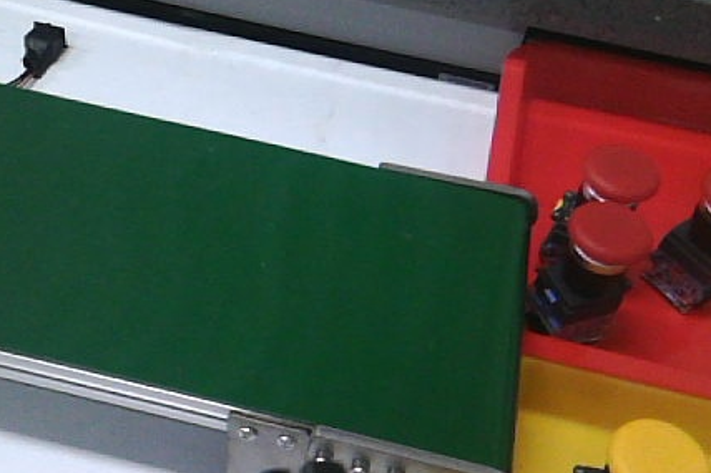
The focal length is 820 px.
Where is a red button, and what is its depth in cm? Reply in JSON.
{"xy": [622, 173], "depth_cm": 39.8}
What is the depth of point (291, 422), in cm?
31.4
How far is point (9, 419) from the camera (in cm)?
38.3
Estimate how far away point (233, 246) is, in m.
0.364
